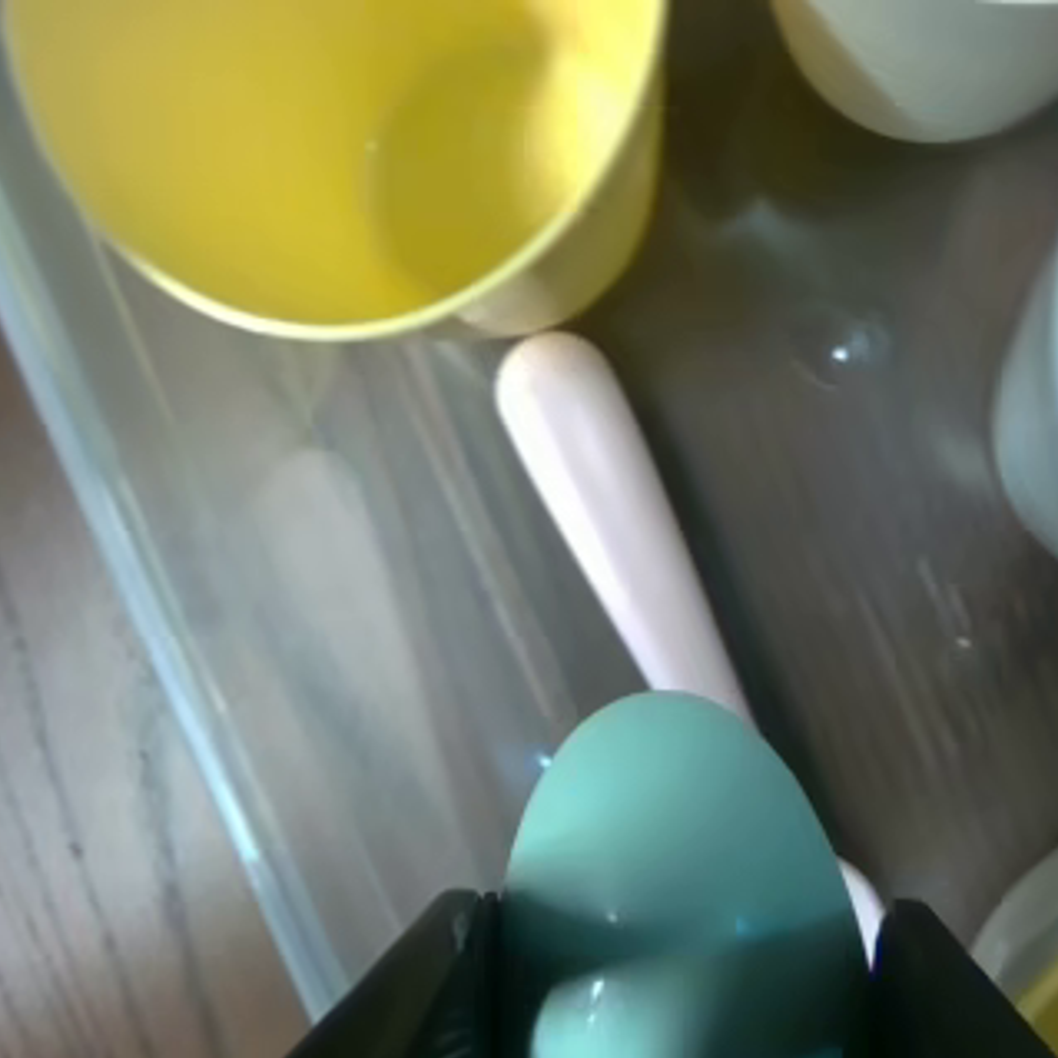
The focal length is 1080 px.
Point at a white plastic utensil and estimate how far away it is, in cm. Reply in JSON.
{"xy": [575, 436], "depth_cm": 19.4}
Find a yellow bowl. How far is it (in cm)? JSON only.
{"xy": [356, 164], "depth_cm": 19.3}
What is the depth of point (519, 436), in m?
0.200
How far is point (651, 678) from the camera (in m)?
0.202
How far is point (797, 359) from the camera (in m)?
0.201
